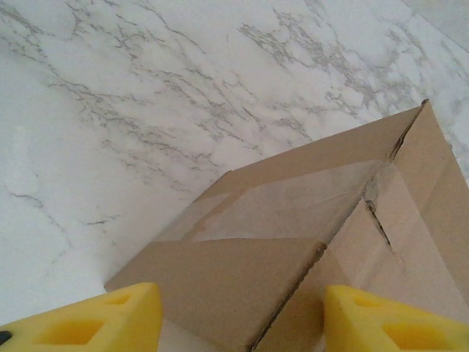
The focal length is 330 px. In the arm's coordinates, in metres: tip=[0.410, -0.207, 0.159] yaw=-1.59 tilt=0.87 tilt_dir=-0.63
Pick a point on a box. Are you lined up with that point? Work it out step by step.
Box: pixel (368, 209)
Spot straight below the gripper: (240, 301)
Offset right in the image ≈ 0.035 m
Offset up in the image ≈ 0.028 m
Image right, in the arm's axes = (cos(yaw), sin(yaw)) = (cos(-1.59), sin(-1.59)) = (-0.019, -1.000)
Image up, in the arm's axes = (-sin(yaw), cos(yaw)) = (1.000, -0.019)
Move = offset right · image right + offset up · image up = 0.035 · (-0.019, -1.000) + 0.028 · (1.000, -0.019) = (0.027, -0.036) m
Goal = tip + move = (0.410, -0.207) + (0.027, -0.036) = (0.437, -0.243) m
Distance to move = √(0.027² + (-0.036)²) = 0.045 m
Lined up (within 0.02 m)? 0.045 ≥ 0.02, so no
